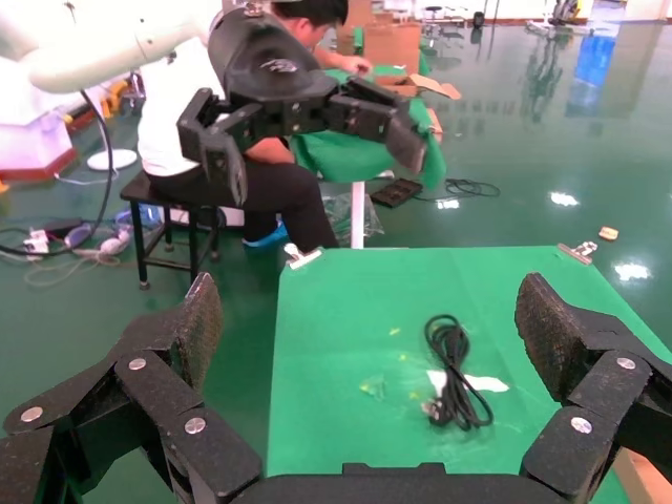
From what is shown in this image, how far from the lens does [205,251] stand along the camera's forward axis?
196.9cm

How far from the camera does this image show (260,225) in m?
2.136

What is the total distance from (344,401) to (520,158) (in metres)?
2.811

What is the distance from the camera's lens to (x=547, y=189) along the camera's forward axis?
266.0 centimetres

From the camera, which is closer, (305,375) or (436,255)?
(305,375)

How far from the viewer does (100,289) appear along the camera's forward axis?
6.036 feet

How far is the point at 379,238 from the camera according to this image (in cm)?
224.1

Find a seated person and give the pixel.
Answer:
(247, 159)

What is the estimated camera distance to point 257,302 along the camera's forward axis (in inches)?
71.85

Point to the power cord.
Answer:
[456, 372]

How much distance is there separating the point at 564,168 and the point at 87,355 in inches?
109.98

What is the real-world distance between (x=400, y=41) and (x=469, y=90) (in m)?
1.010

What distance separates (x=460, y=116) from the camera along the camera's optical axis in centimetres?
367.8

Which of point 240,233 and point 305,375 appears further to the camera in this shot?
point 240,233

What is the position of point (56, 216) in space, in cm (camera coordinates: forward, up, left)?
(226.1, 17.4, 138.9)

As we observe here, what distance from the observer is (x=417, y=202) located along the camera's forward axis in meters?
2.550

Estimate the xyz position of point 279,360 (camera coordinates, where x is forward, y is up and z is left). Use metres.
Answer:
(0.660, -0.157, 0.081)

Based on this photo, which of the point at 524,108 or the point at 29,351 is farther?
the point at 524,108

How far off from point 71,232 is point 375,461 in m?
2.017
